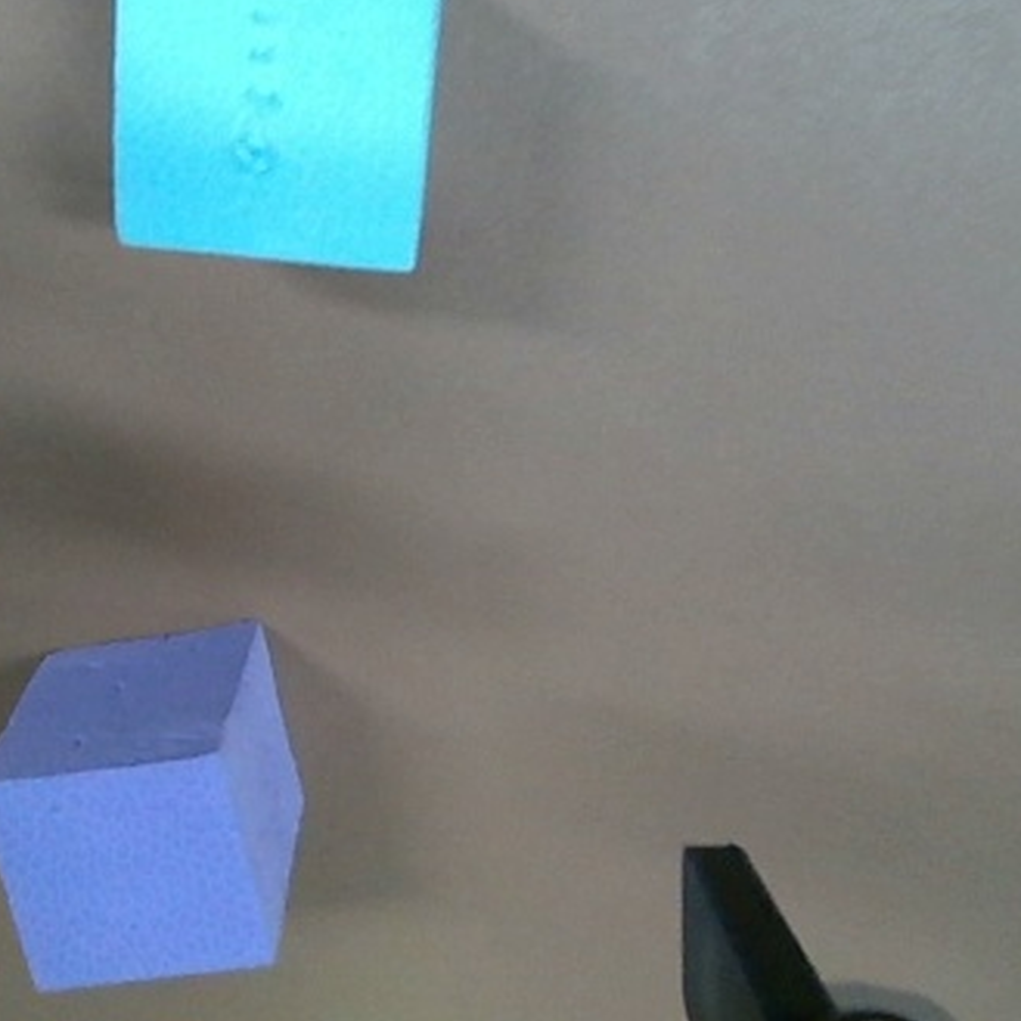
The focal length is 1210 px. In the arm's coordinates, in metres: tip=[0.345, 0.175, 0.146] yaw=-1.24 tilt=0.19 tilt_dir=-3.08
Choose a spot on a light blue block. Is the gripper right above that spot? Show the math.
Light blue block: pixel (274, 54)
Where the gripper would land: (391, 493)
Error right in the image ~ -0.016 m
Error up in the image ~ 0.107 m
Image right, in the arm's axes = (cos(yaw), sin(yaw)) = (cos(-1.24), sin(-1.24)) = (0.325, -0.946)
Image up, in the arm's axes = (-sin(yaw), cos(yaw)) = (0.946, 0.325)
Move = error right * image right + error up * image up = -0.016 * (0.325, -0.946) + 0.107 * (0.946, 0.325) = (0.096, 0.050) m
Target = tip + move = (0.345, 0.175) + (0.096, 0.050) = (0.441, 0.225) m
Length of the move = sqrt(0.096**2 + 0.050**2) = 0.108 m
Lined up (within 0.02 m)? 0.108 >= 0.02, so no
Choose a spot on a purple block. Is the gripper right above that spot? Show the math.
Purple block: pixel (138, 786)
Where the gripper would land: (391, 493)
Error right in the image ~ -0.053 m
Error up in the image ~ -0.045 m
Image right, in the arm's axes = (cos(yaw), sin(yaw)) = (cos(-1.24), sin(-1.24)) = (0.325, -0.946)
Image up, in the arm's axes = (-sin(yaw), cos(yaw)) = (0.946, 0.325)
Move = error right * image right + error up * image up = -0.053 * (0.325, -0.946) + (-0.045) * (0.946, 0.325) = (-0.060, 0.036) m
Target = tip + move = (0.345, 0.175) + (-0.060, 0.036) = (0.285, 0.211) m
Length of the move = sqrt((-0.060)**2 + 0.036**2) = 0.070 m
Lined up (within 0.02 m)? 0.070 >= 0.02, so no
